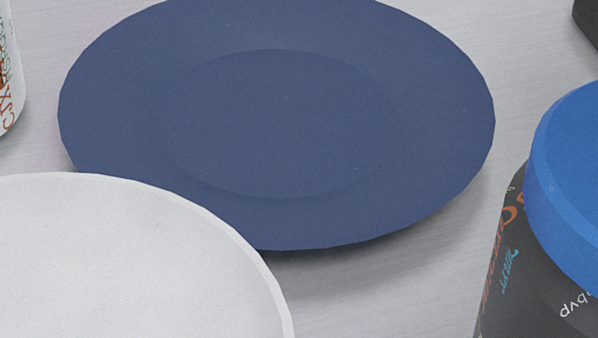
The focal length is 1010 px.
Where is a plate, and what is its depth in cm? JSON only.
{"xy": [282, 115], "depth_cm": 42.6}
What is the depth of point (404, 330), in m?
0.34
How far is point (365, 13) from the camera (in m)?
0.47
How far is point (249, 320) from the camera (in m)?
0.31
